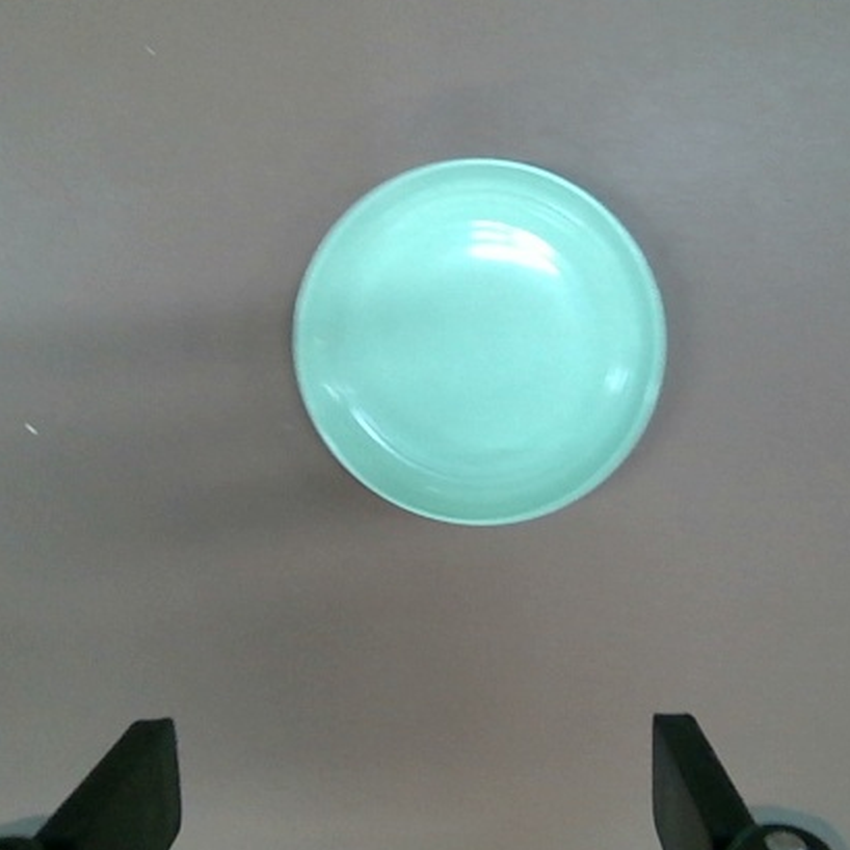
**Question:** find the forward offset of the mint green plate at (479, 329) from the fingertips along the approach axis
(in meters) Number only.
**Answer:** 0.302

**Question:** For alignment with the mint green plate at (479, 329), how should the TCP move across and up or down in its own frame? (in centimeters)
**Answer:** right by 2.0, up by 8.6

